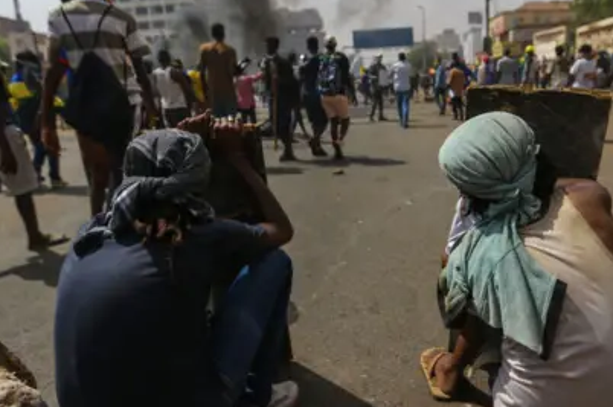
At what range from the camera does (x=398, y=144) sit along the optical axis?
938 cm

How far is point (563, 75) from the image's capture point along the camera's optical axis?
47.3ft

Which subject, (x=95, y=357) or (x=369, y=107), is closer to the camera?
(x=95, y=357)

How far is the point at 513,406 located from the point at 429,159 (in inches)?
249

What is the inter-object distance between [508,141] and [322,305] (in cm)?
203

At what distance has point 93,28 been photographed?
3507mm

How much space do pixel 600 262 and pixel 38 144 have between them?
7883 mm

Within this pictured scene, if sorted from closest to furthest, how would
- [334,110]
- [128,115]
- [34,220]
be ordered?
[128,115], [34,220], [334,110]

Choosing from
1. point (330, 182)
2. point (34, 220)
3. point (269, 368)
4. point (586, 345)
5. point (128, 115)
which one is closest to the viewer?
point (586, 345)

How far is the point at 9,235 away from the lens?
17.4ft

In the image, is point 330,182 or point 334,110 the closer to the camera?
point 330,182

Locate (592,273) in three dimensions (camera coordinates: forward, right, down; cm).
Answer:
(133, 76, 19)

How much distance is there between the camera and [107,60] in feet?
11.8

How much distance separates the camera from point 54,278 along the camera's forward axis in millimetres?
4133

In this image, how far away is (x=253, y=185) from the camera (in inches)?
83.7

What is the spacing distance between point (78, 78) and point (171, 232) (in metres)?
2.45

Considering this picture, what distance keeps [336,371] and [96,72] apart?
2.47 metres

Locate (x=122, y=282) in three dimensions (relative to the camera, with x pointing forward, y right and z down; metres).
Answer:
(1.49, -0.49, 0.21)

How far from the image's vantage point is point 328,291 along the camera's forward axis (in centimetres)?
345

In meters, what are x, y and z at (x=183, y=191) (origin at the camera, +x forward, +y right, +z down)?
(1.62, -0.36, -0.04)

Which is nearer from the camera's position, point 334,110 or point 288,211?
point 288,211

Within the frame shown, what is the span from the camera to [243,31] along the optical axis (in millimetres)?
40319

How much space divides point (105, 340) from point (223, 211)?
37.7 inches
